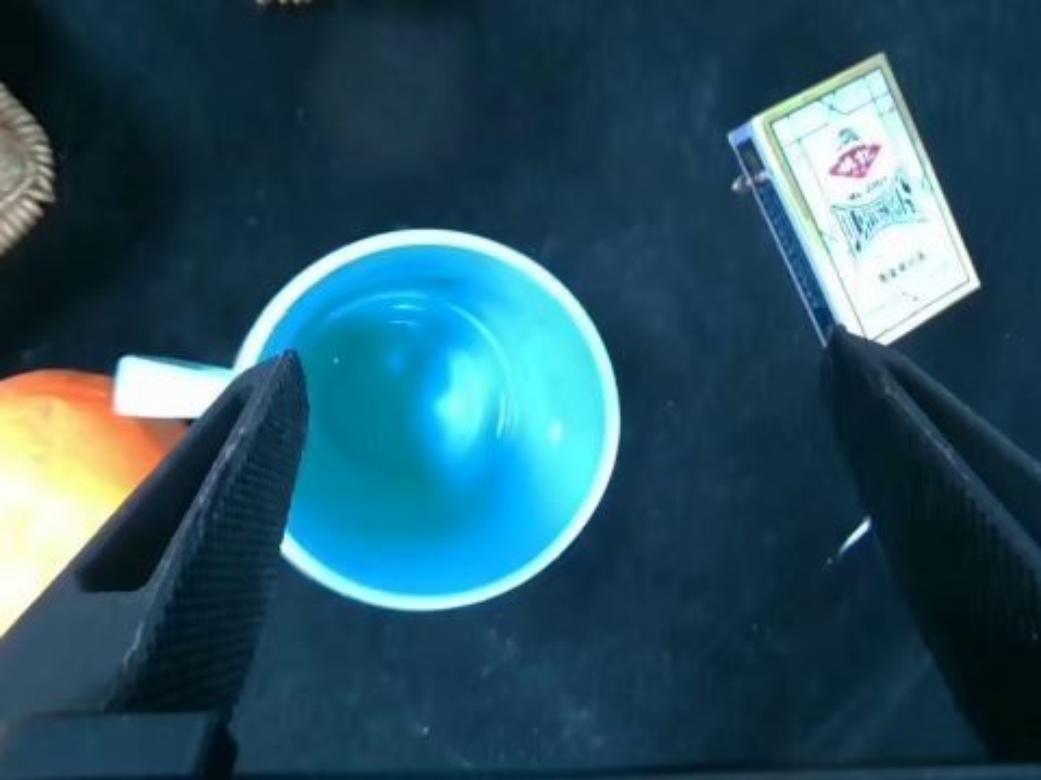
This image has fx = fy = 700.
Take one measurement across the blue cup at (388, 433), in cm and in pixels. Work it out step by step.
Actual span ≈ 7.4 cm
Opposite edges: (306, 269), (472, 600)
Span in pixels = √((472 − 306)² + (600 − 269)²) = 370 px
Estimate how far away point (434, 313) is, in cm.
21.5
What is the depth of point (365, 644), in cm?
23.4
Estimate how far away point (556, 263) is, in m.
0.247
